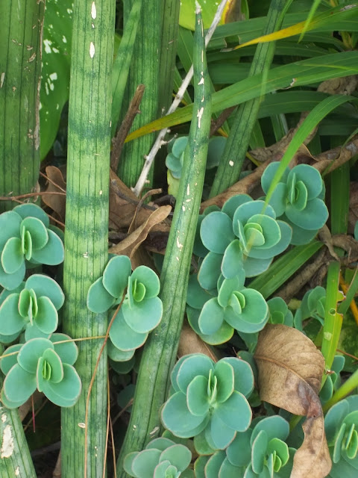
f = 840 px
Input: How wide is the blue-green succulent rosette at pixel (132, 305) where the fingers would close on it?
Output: ~4.7 centimeters.
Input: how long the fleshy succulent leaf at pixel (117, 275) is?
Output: ~2.7 centimeters.
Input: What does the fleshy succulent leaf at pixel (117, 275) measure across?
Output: ~1.6 centimeters.
